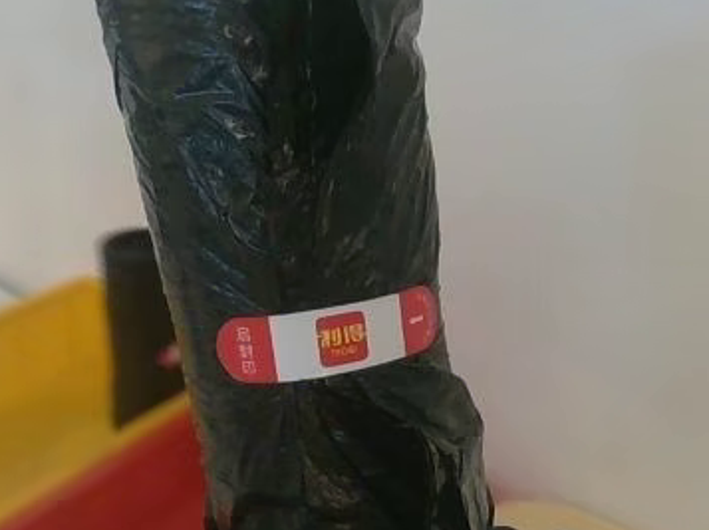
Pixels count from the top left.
Operator: depth of pixel column 624, row 322
Give it in centimeters. Use a full sentence.
Robot: Pixel column 624, row 322 is at a depth of 39.0cm.
Operator: Range to pixel column 259, row 177 in centimeters? Use a full sentence.
Robot: The range from the camera to pixel column 259, row 177 is 10.9cm.
Operator: What distance separates the red-and-white label near column 330, row 336 from pixel column 568, row 94 in centimeters? Use a full sentence.
Robot: Between the red-and-white label near column 330, row 336 and pixel column 568, row 94, the distance is 28.9cm.
Operator: The red-and-white label near column 330, row 336 or pixel column 163, row 358, which one's closer? Use a full sentence.
Robot: Checking pixel column 163, row 358 against the red-and-white label near column 330, row 336, the one with less depth is the red-and-white label near column 330, row 336.
Operator: Pixel column 217, row 463 is how far from the camera in centimeters? Use a full sentence.
Robot: In this image, the depth of pixel column 217, row 463 is roughly 12.6cm.
Operator: hey which is further back, pixel column 568, row 94 or pixel column 437, row 435
Use a full sentence.
Robot: Of pixel column 568, row 94 and pixel column 437, row 435, the more distant from the viewpoint is pixel column 568, row 94.
Operator: Let me know the depth of pixel column 559, row 276. Give it in centimeters. Use a full sentence.
Robot: Looking through the camera, pixel column 559, row 276 is about 40.2cm away.
